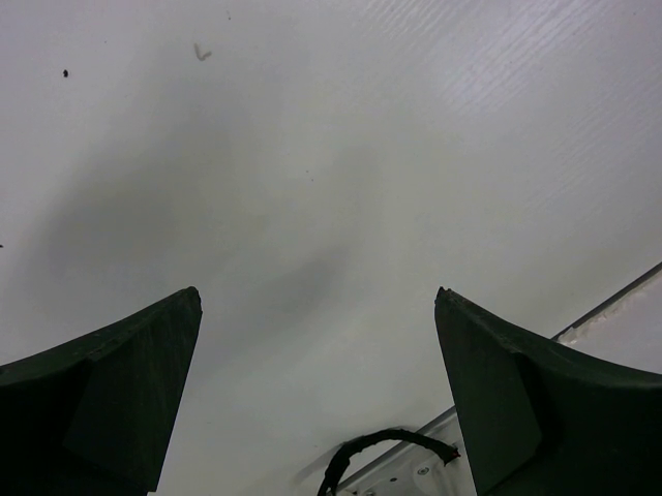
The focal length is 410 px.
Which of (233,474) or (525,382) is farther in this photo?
(233,474)

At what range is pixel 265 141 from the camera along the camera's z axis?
200mm

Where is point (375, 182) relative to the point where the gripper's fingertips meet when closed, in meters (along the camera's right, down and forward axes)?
(0.029, -0.054, 0.071)

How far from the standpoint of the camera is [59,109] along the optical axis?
180mm

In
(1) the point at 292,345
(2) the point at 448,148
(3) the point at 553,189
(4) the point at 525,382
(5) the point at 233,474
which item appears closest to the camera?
(4) the point at 525,382

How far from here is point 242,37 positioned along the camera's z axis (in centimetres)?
17.6

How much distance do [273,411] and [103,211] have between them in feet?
0.608

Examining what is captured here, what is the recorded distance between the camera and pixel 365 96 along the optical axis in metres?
0.196

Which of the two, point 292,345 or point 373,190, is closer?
point 373,190

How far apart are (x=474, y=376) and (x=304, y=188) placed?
0.449 feet

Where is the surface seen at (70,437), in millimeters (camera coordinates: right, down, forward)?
(-50, 36, 76)

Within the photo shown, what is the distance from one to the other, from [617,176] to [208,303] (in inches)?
10.04

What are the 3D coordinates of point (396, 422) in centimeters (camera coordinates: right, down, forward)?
(5.0, 14.1, 32.8)

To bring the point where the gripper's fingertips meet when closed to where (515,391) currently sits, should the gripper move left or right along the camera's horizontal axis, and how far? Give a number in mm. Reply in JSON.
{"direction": "right", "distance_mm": 45}

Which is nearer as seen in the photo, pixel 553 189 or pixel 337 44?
pixel 337 44

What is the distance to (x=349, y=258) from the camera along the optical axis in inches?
9.53

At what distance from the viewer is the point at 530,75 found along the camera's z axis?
201 millimetres

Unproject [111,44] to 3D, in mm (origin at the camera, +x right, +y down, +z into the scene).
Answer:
(-95, -87, 171)

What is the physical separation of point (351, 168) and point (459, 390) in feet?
0.420

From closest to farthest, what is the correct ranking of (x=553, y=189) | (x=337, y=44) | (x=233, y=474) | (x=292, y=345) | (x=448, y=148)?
(x=337, y=44)
(x=448, y=148)
(x=553, y=189)
(x=292, y=345)
(x=233, y=474)

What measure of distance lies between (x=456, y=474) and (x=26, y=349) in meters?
0.318

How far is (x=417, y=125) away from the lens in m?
0.207

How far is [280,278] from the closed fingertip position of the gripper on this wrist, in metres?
0.097

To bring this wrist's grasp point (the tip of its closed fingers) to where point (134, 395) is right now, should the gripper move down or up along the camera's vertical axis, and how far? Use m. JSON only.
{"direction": "down", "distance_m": 0.018}

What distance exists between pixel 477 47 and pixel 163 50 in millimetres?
143

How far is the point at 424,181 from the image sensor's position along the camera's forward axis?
22.3cm

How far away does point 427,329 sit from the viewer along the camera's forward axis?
0.919ft
